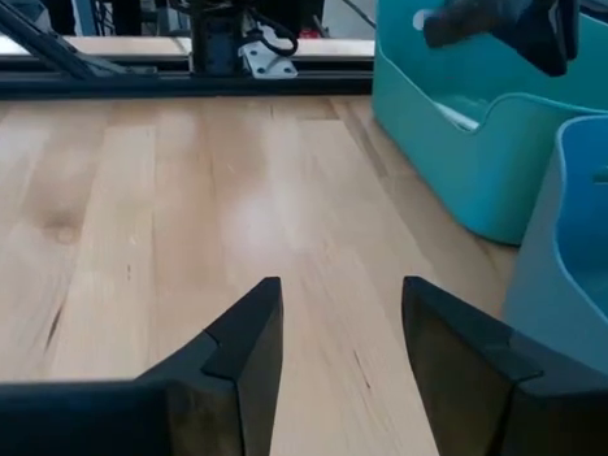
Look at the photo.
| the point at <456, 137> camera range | 11.8 inches |
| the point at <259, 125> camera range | 16.5 inches |
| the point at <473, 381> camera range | 2.8 inches |
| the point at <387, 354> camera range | 9.3 inches |
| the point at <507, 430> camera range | 2.5 inches |
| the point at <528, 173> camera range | 10.6 inches |
